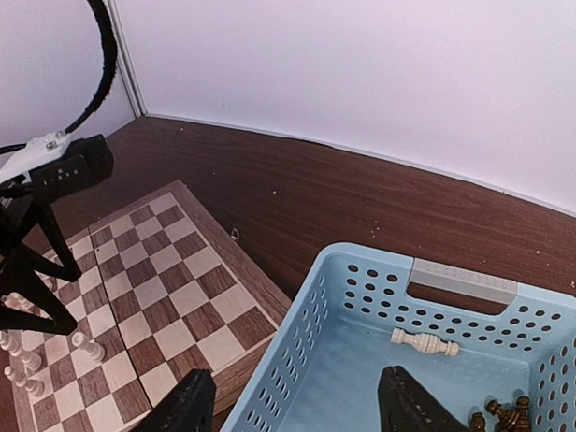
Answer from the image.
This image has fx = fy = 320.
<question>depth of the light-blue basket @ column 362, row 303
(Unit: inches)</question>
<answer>9.6</answer>
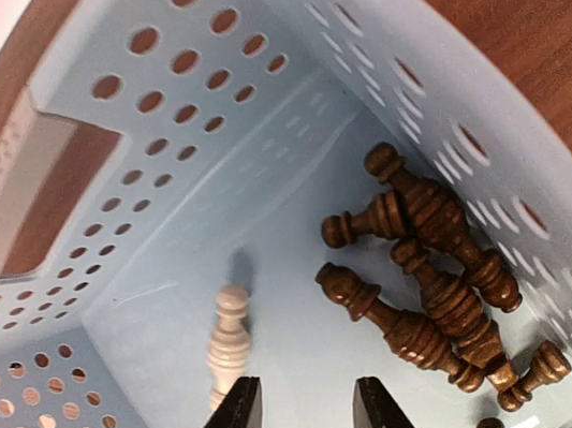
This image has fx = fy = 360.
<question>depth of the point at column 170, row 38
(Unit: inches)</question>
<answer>3.0</answer>
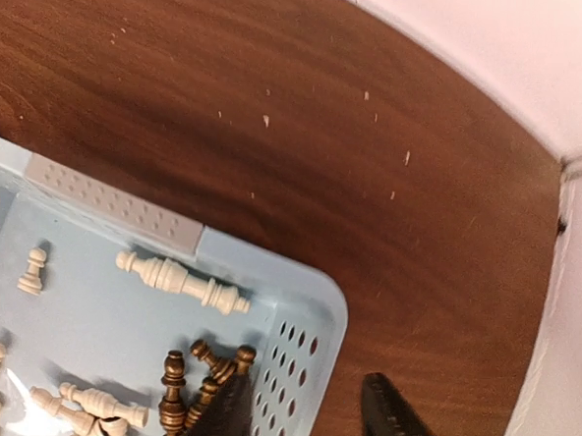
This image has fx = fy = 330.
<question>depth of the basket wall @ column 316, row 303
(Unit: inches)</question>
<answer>5.2</answer>
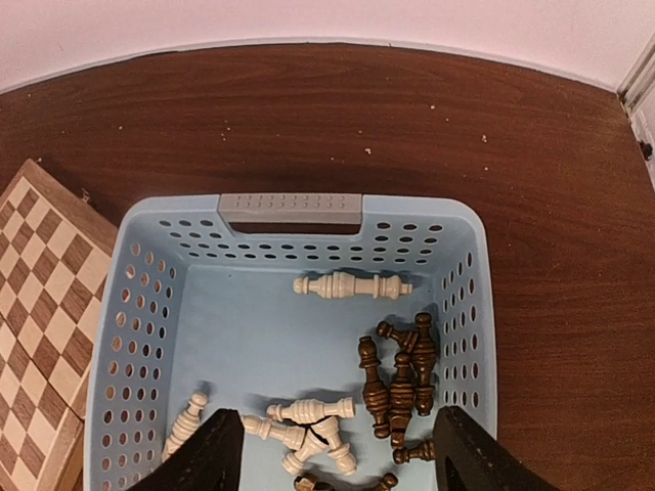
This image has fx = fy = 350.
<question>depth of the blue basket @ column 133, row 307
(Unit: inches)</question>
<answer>7.4</answer>
